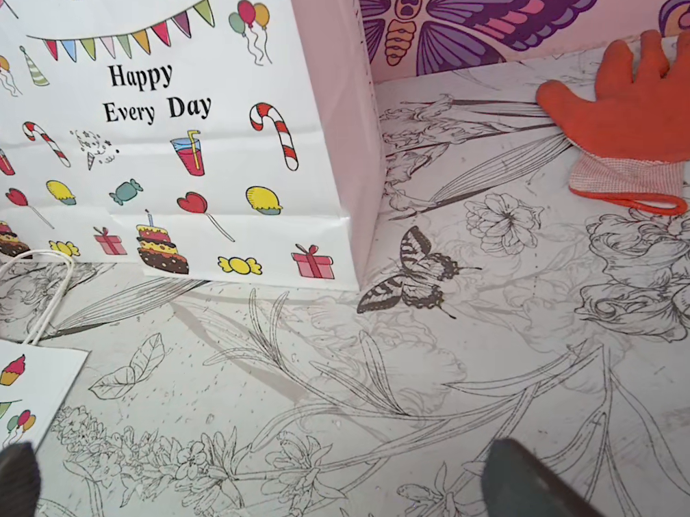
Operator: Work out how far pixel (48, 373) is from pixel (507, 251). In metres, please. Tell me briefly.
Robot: The direct distance between pixel (48, 373) and pixel (507, 251) works out to 0.378m.
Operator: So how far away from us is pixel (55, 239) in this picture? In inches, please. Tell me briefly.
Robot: Relative to the camera, pixel (55, 239) sits at a depth of 16.4in.
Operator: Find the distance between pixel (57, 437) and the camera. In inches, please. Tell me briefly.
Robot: In this image, the depth of pixel (57, 437) is roughly 12.7in.
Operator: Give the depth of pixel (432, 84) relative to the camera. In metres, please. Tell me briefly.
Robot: Pixel (432, 84) is at a depth of 0.549m.
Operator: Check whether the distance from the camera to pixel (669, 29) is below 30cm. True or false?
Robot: false
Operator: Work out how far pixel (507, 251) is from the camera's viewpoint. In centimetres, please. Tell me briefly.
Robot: In camera coordinates, pixel (507, 251) has a depth of 37.1cm.
